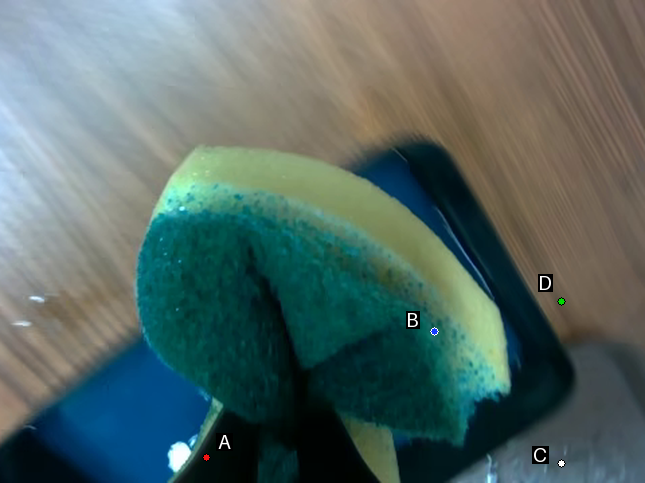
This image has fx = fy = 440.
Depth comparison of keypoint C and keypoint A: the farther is keypoint C.
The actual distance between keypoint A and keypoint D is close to 0.278 m.
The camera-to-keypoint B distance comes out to 0.072 m.
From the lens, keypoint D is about 0.284 m away.
